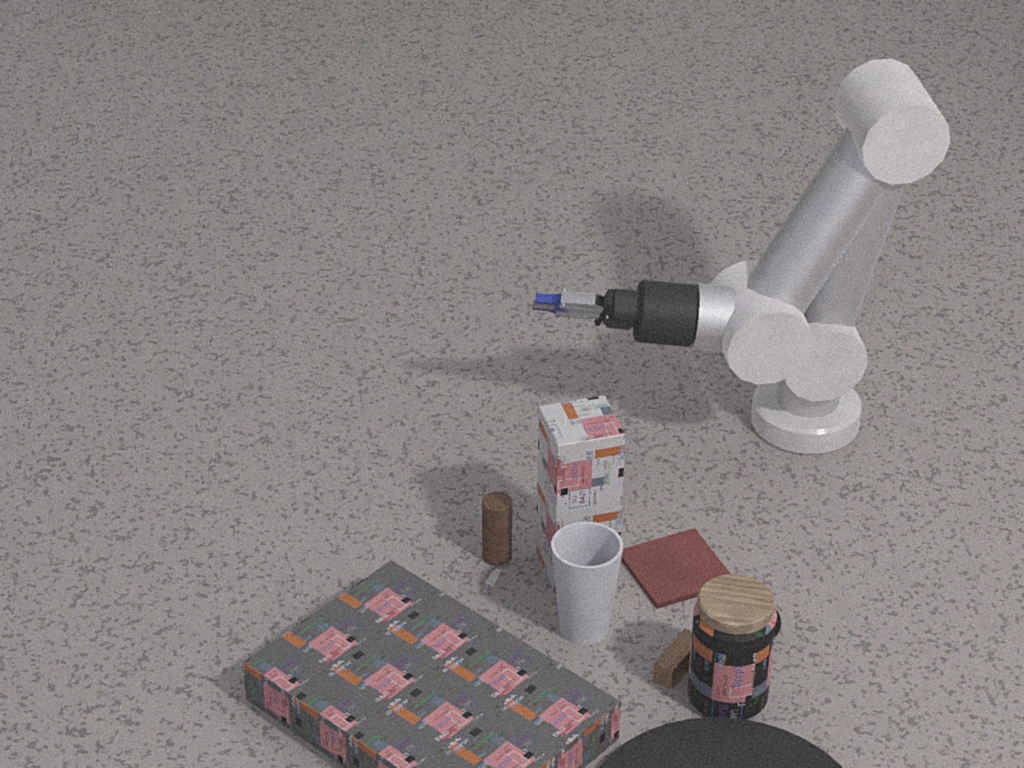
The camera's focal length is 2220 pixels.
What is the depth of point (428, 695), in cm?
210.9
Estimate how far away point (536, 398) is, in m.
2.579
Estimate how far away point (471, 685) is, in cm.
212.0
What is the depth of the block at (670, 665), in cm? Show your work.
True size ≈ 5.3 cm
Edge pixels: (656, 683), (690, 643)
Size in the image = sqrt((690 - 656)^2 + (683 - 643)^2) = 52 px
Distance from the camera = focal length * true size / size in the image = 2220 * 5.3 / 52 = 226.3 cm
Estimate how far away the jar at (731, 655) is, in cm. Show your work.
True size ≈ 14.1 cm
Edge pixels: (726, 717), (738, 574)
Size in the image = sqrt((738 - 726)^2 + (717 - 574)^2) = 144 px
Distance from the camera = focal length * true size / size in the image = 2220 * 14.1 / 144 = 217.4 cm
